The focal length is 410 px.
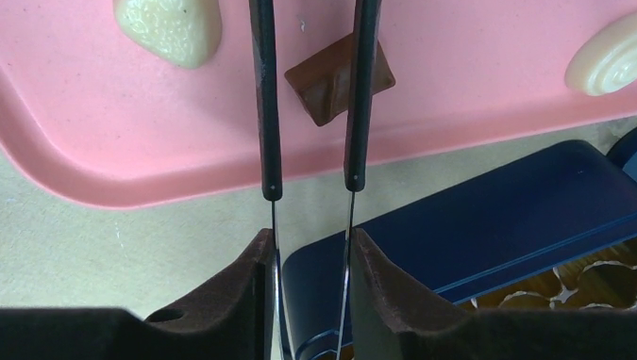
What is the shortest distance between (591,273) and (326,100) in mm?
197

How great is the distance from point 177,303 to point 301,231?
13.4 centimetres

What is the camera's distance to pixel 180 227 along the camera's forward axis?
7.72 inches

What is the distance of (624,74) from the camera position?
0.546 ft

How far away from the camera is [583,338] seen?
32mm

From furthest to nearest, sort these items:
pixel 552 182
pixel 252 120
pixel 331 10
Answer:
pixel 552 182, pixel 252 120, pixel 331 10

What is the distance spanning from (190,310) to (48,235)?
147 millimetres

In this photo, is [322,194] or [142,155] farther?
[322,194]

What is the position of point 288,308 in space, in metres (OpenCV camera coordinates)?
(-0.015, 0.064, 0.201)

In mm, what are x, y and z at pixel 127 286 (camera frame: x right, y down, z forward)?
(-102, 57, 215)

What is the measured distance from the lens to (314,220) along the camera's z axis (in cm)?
21.1

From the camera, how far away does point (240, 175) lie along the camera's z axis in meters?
0.170

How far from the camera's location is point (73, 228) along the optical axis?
0.183m

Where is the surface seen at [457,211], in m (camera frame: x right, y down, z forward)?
(0.069, 0.016, 0.204)

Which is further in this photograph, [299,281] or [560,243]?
[299,281]

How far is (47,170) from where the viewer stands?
0.152m

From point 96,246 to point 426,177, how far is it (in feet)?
0.537

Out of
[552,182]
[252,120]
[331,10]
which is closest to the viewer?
[331,10]

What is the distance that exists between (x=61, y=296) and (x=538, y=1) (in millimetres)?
258

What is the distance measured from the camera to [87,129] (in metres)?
0.152

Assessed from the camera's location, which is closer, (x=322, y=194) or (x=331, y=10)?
(x=331, y=10)

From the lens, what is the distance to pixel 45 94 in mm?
141

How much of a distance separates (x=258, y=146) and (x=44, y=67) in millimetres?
78
